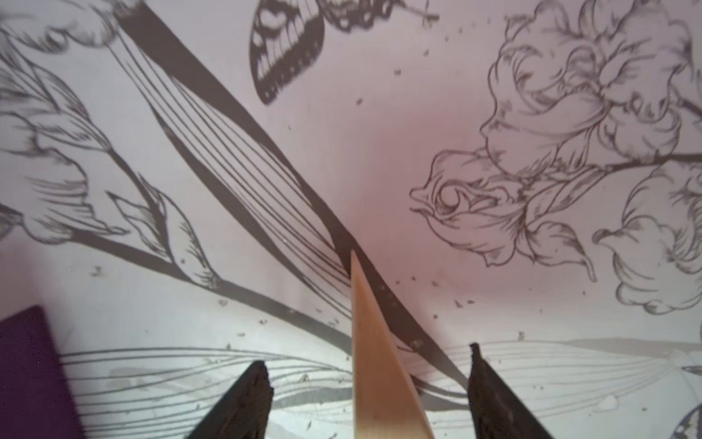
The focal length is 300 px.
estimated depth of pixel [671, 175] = 12 cm
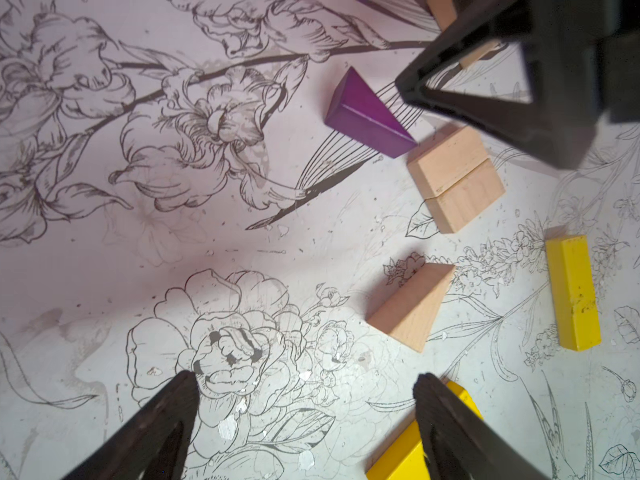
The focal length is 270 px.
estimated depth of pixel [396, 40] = 21 cm
